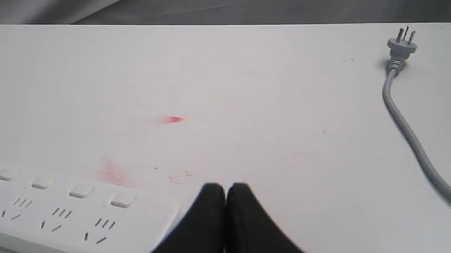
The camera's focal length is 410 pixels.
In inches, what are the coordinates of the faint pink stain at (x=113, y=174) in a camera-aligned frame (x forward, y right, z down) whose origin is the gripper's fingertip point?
(11.3, -4.2, 0.8)
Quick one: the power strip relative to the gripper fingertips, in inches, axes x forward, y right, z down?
(7.6, -3.9, 1.9)
